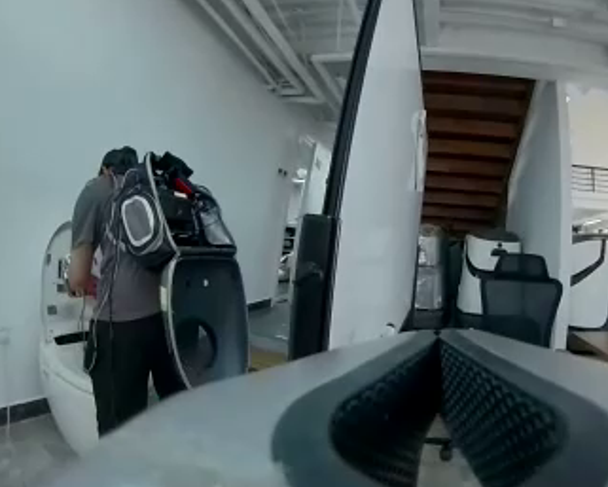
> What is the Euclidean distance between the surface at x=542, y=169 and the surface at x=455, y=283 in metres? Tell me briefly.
1.43 meters
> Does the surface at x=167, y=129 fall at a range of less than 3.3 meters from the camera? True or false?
true
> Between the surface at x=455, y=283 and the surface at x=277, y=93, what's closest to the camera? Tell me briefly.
That would be the surface at x=455, y=283.
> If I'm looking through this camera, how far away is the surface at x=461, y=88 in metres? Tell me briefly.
The depth is 2.15 meters.
